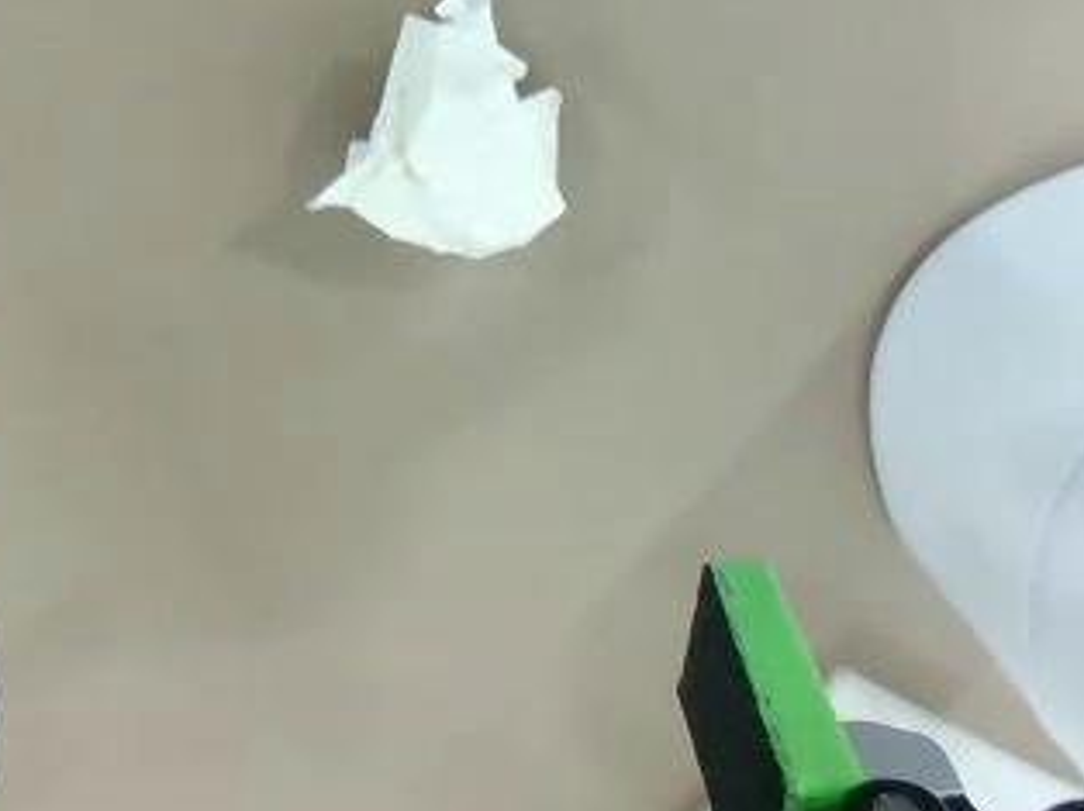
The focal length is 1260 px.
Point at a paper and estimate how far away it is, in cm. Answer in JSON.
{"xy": [453, 174], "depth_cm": 26.1}
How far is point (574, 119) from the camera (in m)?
0.295
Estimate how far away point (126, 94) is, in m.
0.274
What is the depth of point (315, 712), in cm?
35.3
